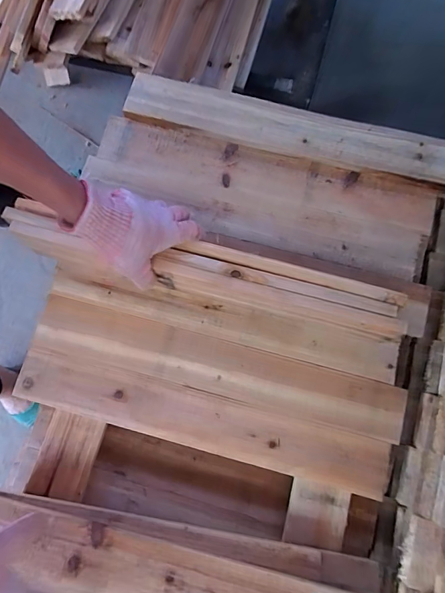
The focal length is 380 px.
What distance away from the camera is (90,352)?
20.09 inches

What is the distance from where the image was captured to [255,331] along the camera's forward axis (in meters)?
0.510

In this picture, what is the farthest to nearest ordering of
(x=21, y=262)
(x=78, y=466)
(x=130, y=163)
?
1. (x=21, y=262)
2. (x=130, y=163)
3. (x=78, y=466)

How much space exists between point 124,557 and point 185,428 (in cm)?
15.0

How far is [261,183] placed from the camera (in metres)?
0.547

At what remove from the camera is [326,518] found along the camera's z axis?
0.477 meters

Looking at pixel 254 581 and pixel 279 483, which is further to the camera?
pixel 279 483

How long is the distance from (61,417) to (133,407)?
10.7 cm

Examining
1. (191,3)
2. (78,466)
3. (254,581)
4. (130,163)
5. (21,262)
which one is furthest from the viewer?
(21,262)

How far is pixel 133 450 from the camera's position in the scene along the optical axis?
523 mm

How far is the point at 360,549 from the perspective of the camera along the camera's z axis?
500 millimetres

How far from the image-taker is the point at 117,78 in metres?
1.026

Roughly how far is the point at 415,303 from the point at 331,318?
0.463 ft

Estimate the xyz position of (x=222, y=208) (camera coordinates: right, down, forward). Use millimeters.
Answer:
(0, -128, 544)

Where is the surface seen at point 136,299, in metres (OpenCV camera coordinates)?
(-0.120, 0.004, 0.521)

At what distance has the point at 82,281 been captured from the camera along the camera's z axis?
0.527 metres

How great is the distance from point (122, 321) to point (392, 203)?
0.419 m

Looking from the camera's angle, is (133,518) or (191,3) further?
(191,3)

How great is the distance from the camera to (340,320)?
45.3 centimetres

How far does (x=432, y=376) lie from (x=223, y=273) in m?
0.311

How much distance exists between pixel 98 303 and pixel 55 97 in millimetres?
854

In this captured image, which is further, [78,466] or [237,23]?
[237,23]

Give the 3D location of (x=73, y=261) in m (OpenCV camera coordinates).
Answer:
(-0.206, -0.049, 0.519)
